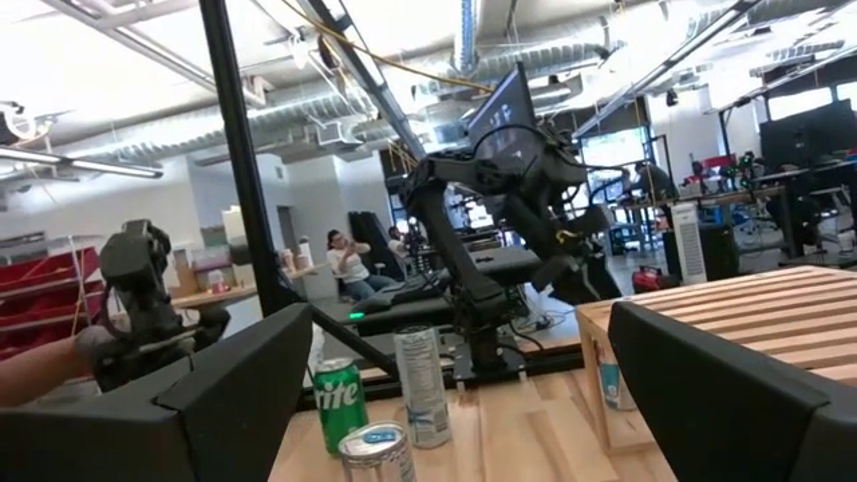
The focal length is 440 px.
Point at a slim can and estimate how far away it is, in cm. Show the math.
Position in the image: (415, 339)
Opposite edges: (413, 327), (431, 447)
Apparent span = sqrt((431 - 413)^2 + (447 - 327)^2) = 121 px
Real span ≈ 15.9 cm
Depth = focal length * real span / apparent span = 440 * 15.9 / 121 = 57.8 cm
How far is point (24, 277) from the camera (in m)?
4.081
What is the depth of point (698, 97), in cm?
496.7
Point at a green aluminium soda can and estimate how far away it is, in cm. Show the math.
Position in the image: (340, 400)
Opposite edges: (317, 409), (364, 399)
Apparent span = sqrt((364 - 317)^2 + (409 - 399)^2) = 48 px
Real span ≈ 6.4 cm
Depth = focal length * real span / apparent span = 440 * 6.4 / 48 = 58.7 cm
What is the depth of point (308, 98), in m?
4.687
